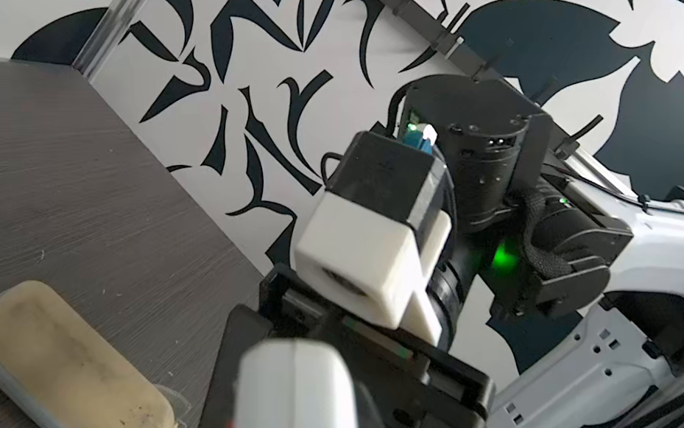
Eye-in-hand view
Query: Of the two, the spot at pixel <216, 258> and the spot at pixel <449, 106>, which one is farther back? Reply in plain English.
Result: Of the pair the spot at pixel <216, 258> and the spot at pixel <449, 106>, the one farther out is the spot at pixel <216, 258>.
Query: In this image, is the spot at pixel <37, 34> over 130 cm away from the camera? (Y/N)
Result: N
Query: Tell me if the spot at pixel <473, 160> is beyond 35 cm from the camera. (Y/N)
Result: N
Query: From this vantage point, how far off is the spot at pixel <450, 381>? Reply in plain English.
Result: The distance between the camera and the spot at pixel <450, 381> comes out to 20.5 cm.
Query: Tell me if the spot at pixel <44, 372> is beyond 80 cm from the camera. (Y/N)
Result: N
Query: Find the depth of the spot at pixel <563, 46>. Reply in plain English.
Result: As far as I can tell, the spot at pixel <563, 46> is 72.4 cm from the camera.
